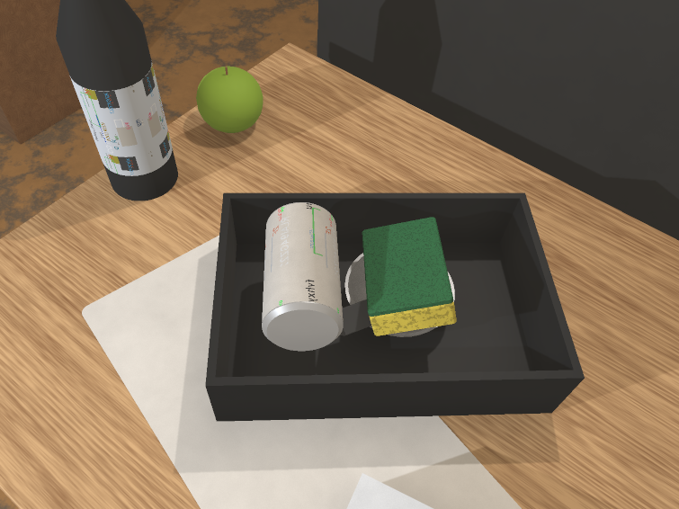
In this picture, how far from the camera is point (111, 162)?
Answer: 60.4 cm
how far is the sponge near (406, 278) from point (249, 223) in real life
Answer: 18.5 cm
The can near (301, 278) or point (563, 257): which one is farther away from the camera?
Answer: point (563, 257)
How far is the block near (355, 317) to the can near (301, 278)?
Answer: 7.0 cm
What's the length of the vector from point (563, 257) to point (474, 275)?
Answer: 10.8 cm
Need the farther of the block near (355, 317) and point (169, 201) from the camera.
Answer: point (169, 201)
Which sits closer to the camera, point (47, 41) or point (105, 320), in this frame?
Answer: point (105, 320)
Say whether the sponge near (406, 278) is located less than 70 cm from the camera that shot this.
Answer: yes
